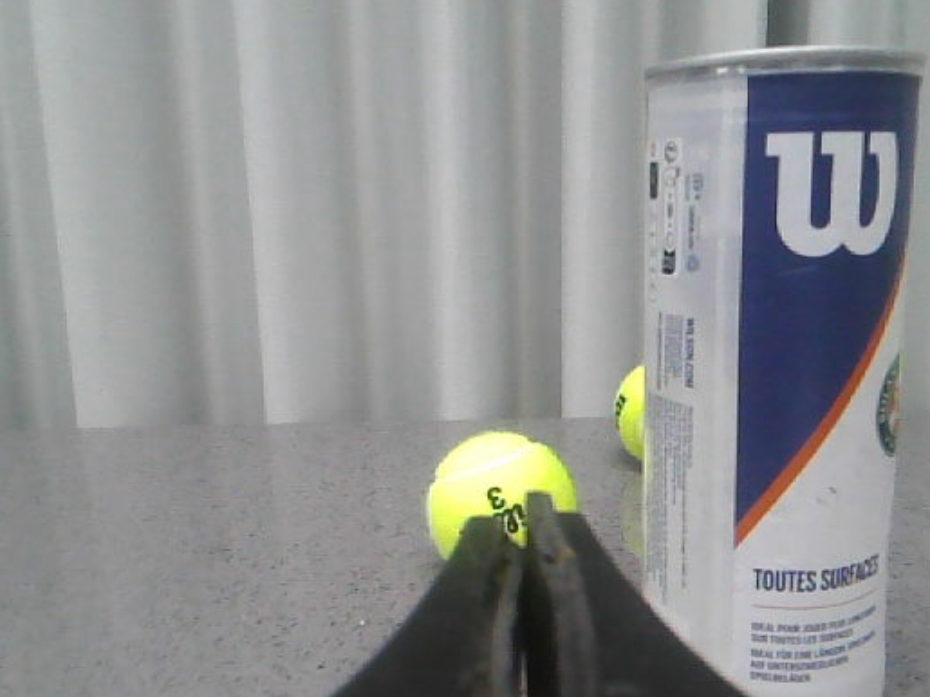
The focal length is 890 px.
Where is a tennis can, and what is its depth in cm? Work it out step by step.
Pixel: (788, 376)
Edge pixels: (644, 388), (898, 403)
Apparent size = sqrt((898 - 644)^2 + (403 - 388)^2) = 254 px
Physical size ≈ 7.1 cm
Distance from the camera = focal length * physical size / apparent size = 890 * 7.1 / 254 = 24.9 cm
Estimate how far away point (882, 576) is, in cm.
26.3
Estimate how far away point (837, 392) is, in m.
0.24
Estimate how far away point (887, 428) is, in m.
0.25
